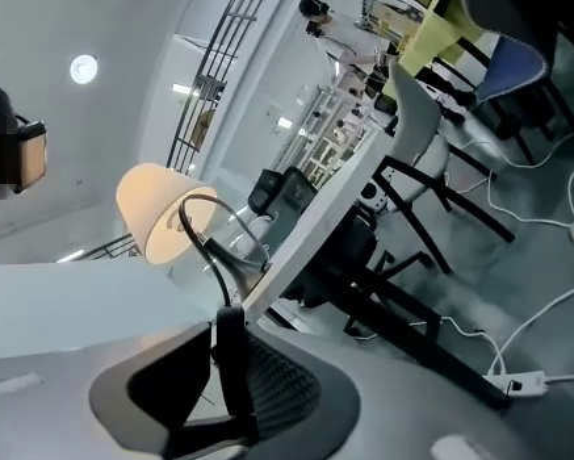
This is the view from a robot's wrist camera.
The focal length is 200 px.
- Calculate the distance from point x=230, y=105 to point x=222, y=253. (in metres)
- Around 3.32 metres.
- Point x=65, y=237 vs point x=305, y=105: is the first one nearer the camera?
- No.
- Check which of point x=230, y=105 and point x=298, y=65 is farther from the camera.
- Point x=298, y=65.
